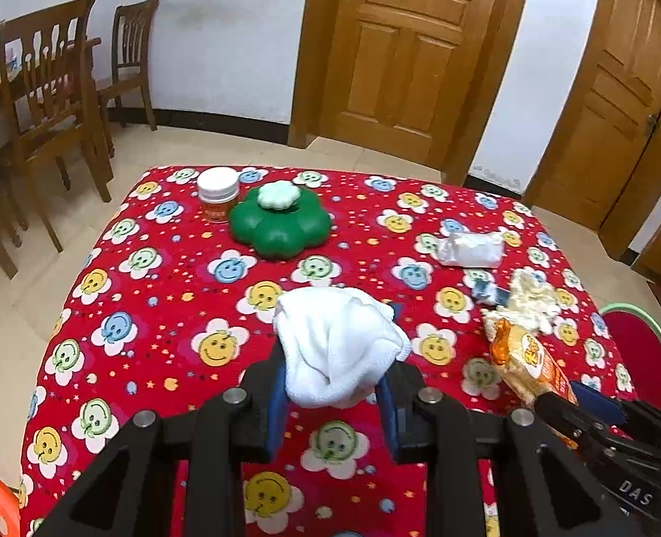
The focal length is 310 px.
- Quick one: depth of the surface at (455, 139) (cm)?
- about 143.8cm
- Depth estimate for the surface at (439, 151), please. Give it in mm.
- about 1595mm
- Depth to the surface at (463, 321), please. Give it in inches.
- about 9.5in
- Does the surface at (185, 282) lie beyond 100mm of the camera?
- yep
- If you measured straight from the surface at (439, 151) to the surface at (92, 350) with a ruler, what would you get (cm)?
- about 178.5cm
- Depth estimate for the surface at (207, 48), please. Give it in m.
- about 1.282m
